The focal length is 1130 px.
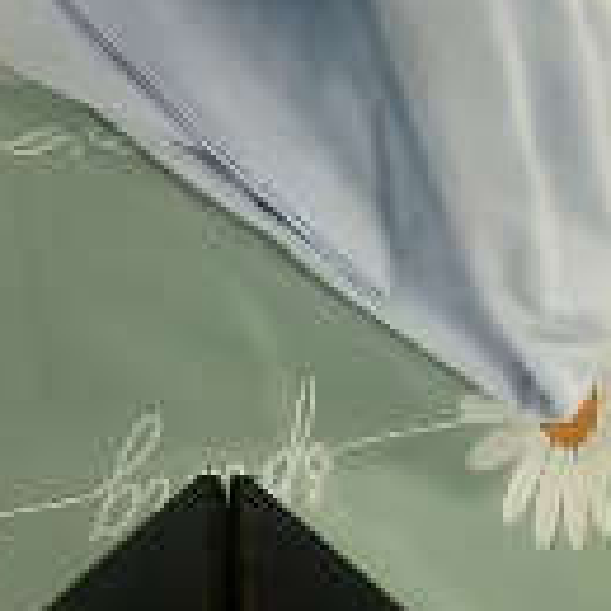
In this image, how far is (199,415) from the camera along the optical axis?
37.9cm

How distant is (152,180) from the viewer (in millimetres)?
377

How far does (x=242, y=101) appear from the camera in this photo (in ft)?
1.311

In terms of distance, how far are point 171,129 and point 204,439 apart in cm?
10.6

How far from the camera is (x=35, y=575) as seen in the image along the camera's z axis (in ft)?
1.119

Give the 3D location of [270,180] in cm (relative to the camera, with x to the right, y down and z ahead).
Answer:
(-1.3, -4.4, 40.4)

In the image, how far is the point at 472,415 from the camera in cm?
45.0

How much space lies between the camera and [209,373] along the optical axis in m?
0.383

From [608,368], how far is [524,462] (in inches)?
2.57

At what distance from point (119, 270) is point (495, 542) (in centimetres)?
19.2

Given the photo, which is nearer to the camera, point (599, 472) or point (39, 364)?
point (39, 364)

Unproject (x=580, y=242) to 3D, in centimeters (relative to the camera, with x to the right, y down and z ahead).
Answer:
(11.5, -2.6, 48.1)

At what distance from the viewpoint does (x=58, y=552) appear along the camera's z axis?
1.135 ft

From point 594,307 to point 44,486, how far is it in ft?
0.824

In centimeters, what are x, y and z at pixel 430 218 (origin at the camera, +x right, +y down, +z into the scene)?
(4.8, -3.4, 44.5)

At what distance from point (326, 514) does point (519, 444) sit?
99mm

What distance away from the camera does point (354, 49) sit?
1.408 ft

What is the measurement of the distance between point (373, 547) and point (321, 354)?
7.4cm

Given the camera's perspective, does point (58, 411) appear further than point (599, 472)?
No

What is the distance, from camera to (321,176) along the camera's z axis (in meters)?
0.417
